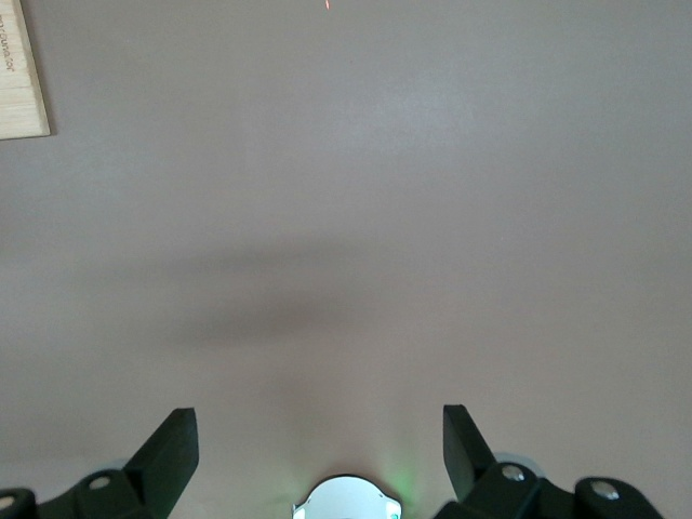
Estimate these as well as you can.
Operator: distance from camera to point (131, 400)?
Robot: about 688 millimeters
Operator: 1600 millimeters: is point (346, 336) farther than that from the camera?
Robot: no
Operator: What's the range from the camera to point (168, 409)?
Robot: about 691 millimeters
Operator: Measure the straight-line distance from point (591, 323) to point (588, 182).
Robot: about 220 millimeters
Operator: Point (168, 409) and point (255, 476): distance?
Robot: about 189 millimeters
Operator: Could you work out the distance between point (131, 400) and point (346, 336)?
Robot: about 375 millimeters
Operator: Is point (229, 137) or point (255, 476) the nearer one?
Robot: point (229, 137)
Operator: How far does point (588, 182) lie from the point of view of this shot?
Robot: about 602 millimeters
